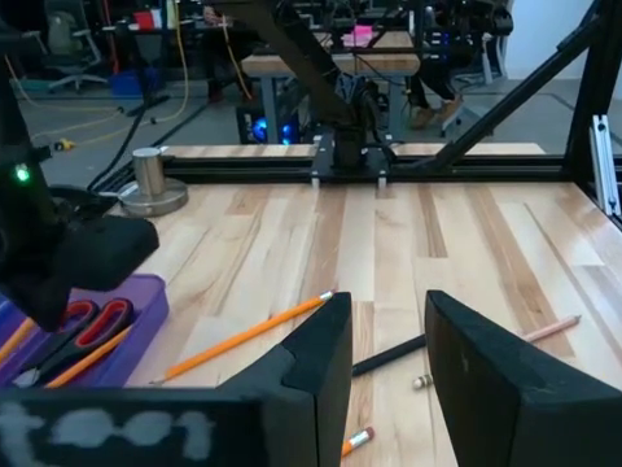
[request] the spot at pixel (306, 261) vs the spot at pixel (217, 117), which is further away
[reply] The spot at pixel (217, 117), it's more distant.
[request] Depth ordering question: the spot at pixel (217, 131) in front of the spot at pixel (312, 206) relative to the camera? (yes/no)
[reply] No.
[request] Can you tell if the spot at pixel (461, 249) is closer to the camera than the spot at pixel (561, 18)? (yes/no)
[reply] Yes.
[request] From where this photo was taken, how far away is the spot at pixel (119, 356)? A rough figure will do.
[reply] Estimated at 35 cm.
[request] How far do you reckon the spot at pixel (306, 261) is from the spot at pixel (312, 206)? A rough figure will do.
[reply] Close to 14 cm.
